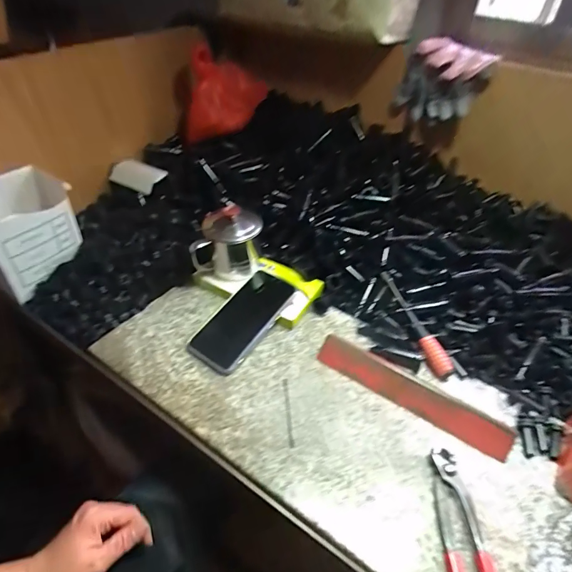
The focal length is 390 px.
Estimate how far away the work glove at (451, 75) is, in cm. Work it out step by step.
Opposite edges: (450, 37), (414, 124)
Actual size ~ 15.2 cm
Size in the image = sqrt((450 - 414)**2 + (124 - 37)**2) = 94 px
Distance from the camera = focal length * actual size / size in the image = 390 * 15.2 / 94 = 63.1 cm
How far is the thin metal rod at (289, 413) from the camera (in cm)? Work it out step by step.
Opposite edges: (284, 379), (292, 448)
Actual size ~ 8.0 cm
Size in the image = sqrt((292 - 284)**2 + (448 - 379)**2) = 69 px
Distance from the camera = focal length * actual size / size in the image = 390 * 8.0 / 69 = 45.2 cm
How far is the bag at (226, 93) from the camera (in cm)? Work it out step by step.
Opposite edges: (203, 43), (203, 140)
Actual size ~ 17.1 cm
Size in the image = 140 - 43 = 97 px
Distance from the camera = focal length * actual size / size in the image = 390 * 17.1 / 97 = 68.8 cm
